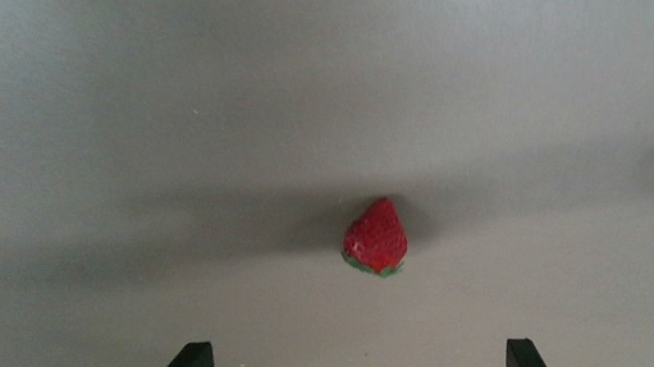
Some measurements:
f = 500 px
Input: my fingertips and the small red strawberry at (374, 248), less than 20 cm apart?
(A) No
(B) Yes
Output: (B) Yes
